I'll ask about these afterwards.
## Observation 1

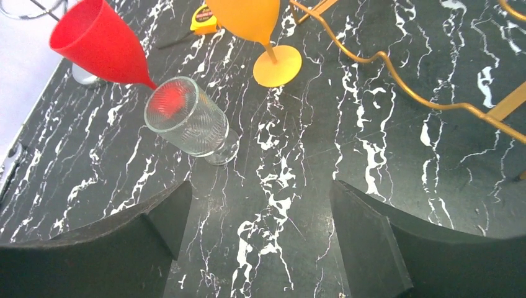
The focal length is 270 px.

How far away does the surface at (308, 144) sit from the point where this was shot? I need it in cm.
I'd estimate 33.2 centimetres.
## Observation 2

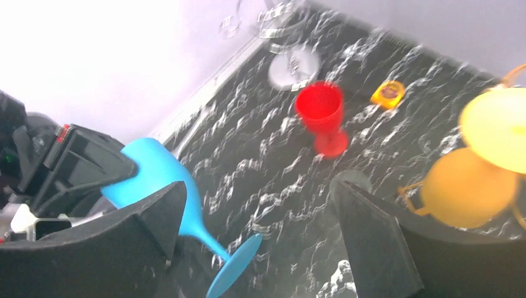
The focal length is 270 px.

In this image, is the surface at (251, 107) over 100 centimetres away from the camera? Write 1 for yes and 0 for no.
0
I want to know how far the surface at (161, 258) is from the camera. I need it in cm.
The depth is 11.7 centimetres.
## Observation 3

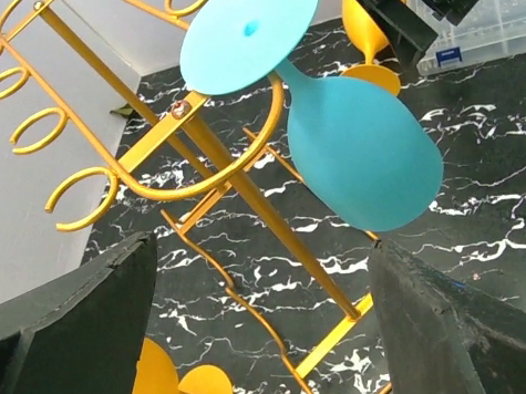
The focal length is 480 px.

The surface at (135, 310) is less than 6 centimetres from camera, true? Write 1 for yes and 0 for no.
0
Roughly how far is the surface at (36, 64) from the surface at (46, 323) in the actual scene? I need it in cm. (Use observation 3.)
Around 71.4 centimetres, point to point.
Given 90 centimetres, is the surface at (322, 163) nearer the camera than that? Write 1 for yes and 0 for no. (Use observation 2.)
1
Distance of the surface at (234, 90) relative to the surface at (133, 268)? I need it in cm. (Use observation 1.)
Estimated: 34.5 centimetres.
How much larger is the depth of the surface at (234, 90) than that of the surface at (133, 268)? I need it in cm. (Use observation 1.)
Around 31.9 centimetres deeper.
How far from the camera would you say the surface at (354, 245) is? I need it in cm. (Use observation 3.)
51.6 centimetres or so.
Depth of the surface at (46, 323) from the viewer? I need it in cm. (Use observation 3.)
8.1 centimetres.
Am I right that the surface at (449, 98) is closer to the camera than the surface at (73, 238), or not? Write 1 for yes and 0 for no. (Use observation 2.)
0
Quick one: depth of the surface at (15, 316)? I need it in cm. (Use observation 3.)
It's 8.5 centimetres away.
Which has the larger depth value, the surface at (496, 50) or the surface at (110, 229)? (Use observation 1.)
The farther one is the surface at (496, 50).
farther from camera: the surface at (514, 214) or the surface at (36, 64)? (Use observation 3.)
Farther: the surface at (36, 64)
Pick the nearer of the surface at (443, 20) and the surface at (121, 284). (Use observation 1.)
It looks like the surface at (121, 284) is nearer.
